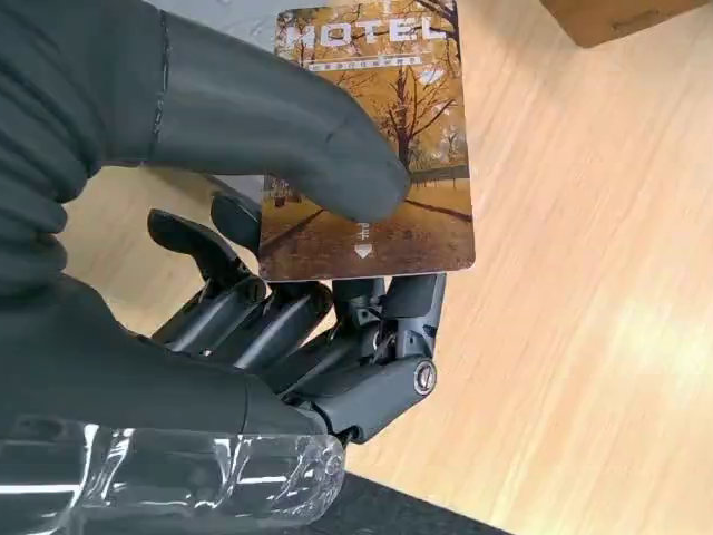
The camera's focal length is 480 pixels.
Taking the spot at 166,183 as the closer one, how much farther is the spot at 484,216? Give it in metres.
~0.061m.

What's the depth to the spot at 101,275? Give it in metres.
~0.214m.

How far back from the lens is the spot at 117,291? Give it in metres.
~0.217m.

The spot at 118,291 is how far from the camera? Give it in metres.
~0.217m.

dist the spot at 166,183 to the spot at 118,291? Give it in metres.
~0.051m.

